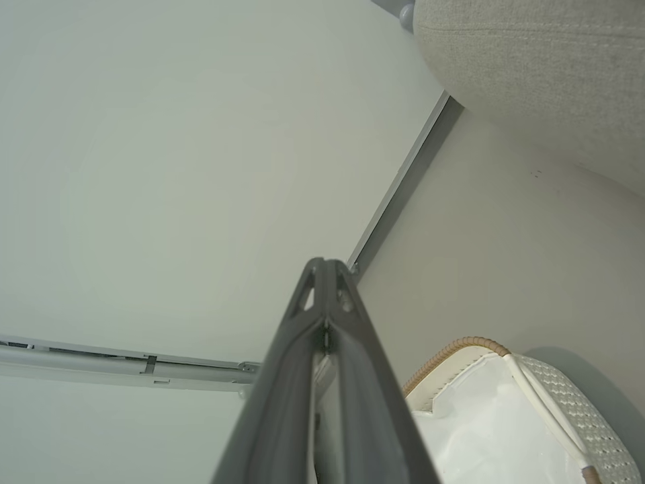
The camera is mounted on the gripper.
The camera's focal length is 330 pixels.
Query: How much distance lies between the surface at column 68, row 464 and the surface at column 545, row 240, point to point? No need to be exact.
Result: Approx. 37 inches.
Query: How far is the surface at column 444, row 314 to the surface at column 512, row 113? No need to be exact.
Result: Approx. 17 inches.
Query: Measure how far the surface at column 91, row 394 and the surface at column 2, row 376 are from each other. No need to be exact.
Result: Approx. 8 inches.
Query: Please report the distance between the lens and the surface at column 41, row 463. No need to be exact.
Result: Approx. 23 inches.
Query: distance camera the surface at column 2, row 376
No need to be exact.
Result: Approx. 27 inches.
Query: Order the surface at column 91, row 394 and the surface at column 512, row 113 by distance to the camera: which is closest?
Result: The surface at column 512, row 113.
